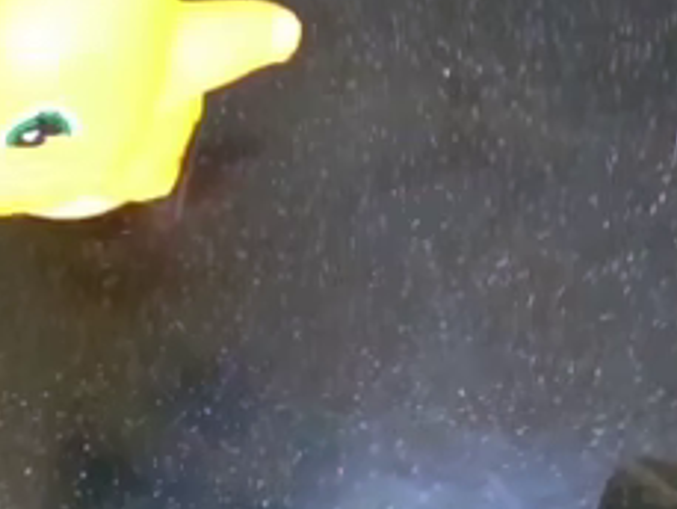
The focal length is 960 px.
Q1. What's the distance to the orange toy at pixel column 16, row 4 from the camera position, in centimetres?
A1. Looks like 13.4cm.

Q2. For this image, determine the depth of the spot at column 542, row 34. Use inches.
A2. It's about 11.4in away.

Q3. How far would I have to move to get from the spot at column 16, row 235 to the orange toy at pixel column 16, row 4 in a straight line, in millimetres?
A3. My estimate is 137mm.

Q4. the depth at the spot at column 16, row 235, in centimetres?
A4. 26.0cm from the camera.

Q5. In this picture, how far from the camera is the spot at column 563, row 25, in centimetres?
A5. I'd estimate 29.0cm.

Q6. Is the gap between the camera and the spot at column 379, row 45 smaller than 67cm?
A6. Yes

